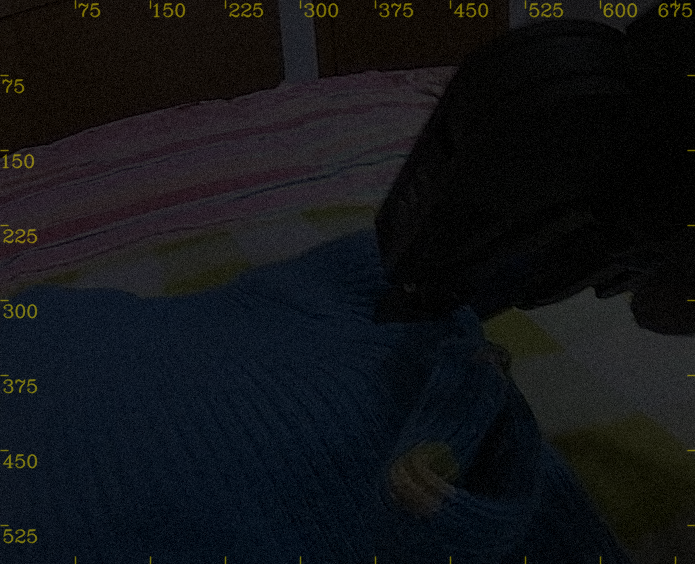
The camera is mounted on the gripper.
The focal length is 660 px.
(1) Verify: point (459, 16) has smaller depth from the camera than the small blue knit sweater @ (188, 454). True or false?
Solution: False.
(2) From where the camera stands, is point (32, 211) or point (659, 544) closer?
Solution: point (659, 544)
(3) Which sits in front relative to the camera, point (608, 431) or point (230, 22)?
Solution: point (608, 431)
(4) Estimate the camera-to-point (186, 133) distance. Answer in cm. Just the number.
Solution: 81.3
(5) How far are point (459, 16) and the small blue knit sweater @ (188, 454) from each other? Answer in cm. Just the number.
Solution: 293.3
